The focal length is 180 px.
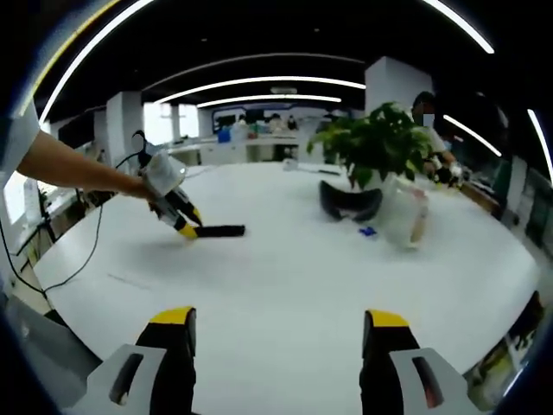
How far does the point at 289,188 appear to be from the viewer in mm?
660

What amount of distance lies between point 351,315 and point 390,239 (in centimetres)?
22.7

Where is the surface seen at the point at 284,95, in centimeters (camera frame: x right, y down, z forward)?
(18.2, -324.6, 386.8)

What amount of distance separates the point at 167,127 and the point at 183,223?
4.99m

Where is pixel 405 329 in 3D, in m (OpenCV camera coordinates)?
(0.069, 0.058, 0.067)

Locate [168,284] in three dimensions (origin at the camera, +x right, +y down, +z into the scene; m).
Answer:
(-0.190, 0.108, 0.266)

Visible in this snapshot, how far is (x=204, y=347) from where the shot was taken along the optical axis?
0.577ft

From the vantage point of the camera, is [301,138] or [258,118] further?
[258,118]

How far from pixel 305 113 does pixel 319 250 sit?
14.688 feet

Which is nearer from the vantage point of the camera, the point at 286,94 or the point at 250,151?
the point at 250,151

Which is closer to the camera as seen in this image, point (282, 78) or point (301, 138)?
point (301, 138)

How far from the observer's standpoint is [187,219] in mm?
453

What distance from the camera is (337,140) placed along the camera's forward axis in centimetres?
46.7

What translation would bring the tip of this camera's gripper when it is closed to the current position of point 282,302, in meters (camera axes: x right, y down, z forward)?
(-0.003, 0.061, 0.120)

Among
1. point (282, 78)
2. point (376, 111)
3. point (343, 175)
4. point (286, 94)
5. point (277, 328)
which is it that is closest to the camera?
point (277, 328)

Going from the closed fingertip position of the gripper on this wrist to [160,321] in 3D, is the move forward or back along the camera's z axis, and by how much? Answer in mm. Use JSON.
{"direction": "back", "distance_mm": 51}

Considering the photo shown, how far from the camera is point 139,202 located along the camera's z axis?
23.79 inches

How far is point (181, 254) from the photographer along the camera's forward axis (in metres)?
0.34

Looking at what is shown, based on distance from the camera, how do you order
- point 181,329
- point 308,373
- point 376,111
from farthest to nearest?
point 376,111 → point 308,373 → point 181,329

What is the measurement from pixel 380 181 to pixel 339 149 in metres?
0.15

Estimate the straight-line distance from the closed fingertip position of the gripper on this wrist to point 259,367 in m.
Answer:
0.12

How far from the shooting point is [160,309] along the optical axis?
8.60 inches

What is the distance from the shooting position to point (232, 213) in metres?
0.49

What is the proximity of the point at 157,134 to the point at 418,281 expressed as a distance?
508.7 centimetres

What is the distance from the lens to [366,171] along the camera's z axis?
41.4cm

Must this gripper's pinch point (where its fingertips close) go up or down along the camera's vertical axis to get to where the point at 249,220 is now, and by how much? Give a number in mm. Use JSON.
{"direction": "up", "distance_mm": 61}

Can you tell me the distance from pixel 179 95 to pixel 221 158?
299.1 cm
